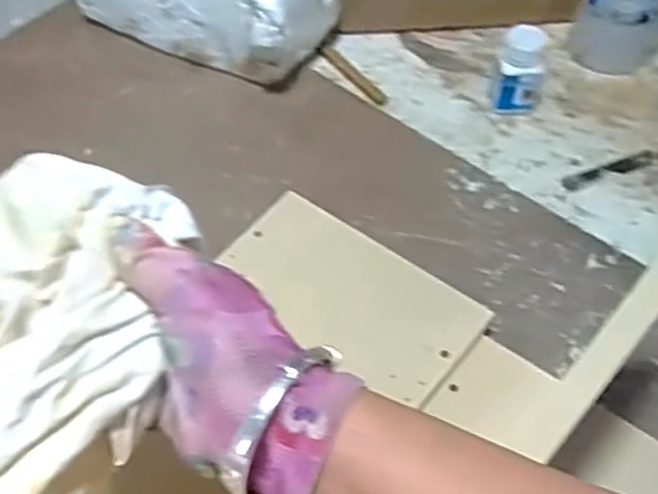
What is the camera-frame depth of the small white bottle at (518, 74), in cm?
68.5
